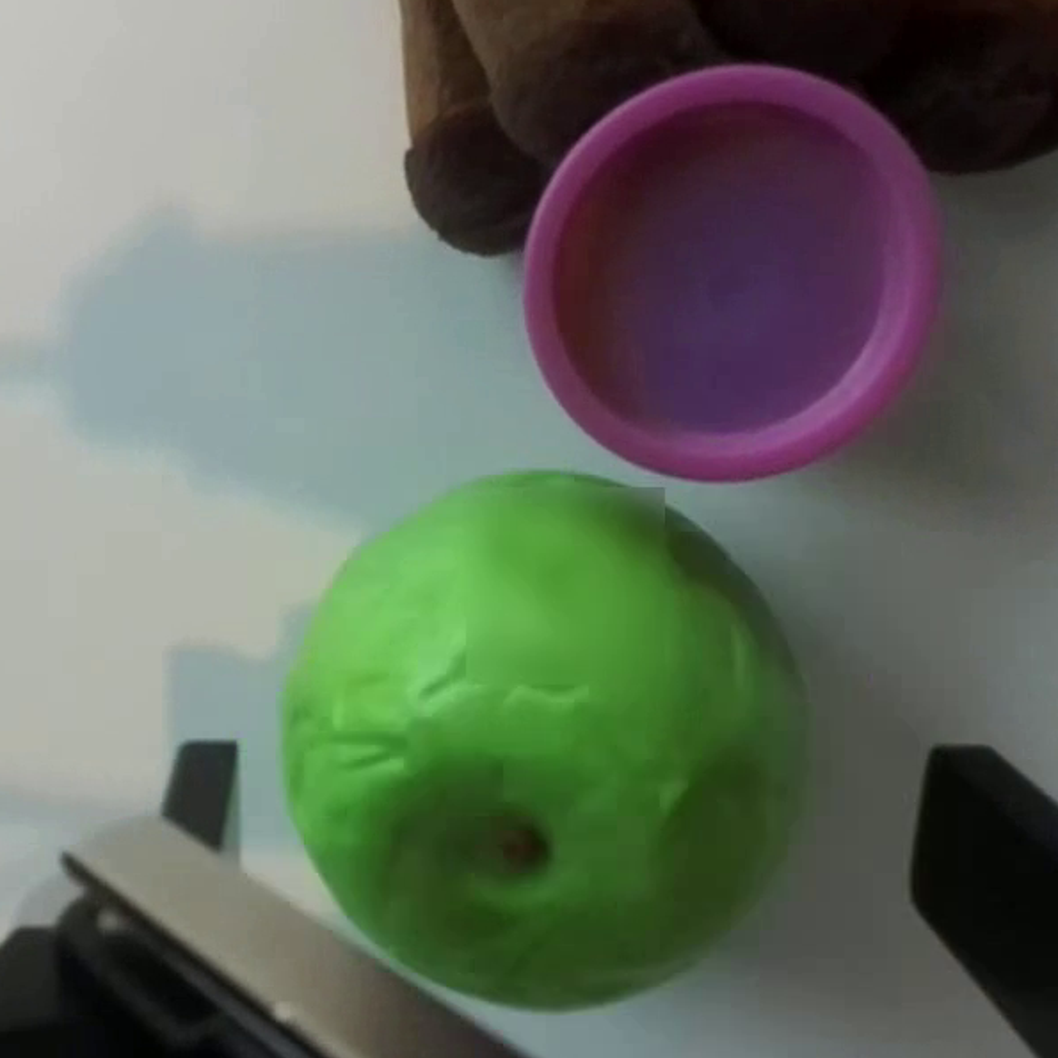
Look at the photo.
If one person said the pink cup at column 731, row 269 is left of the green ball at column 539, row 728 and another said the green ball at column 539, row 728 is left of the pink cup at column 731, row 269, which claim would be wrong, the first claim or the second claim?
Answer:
The first claim
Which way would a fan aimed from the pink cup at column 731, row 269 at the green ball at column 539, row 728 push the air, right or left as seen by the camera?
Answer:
Left
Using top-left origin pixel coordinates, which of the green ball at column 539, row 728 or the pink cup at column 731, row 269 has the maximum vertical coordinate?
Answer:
The green ball
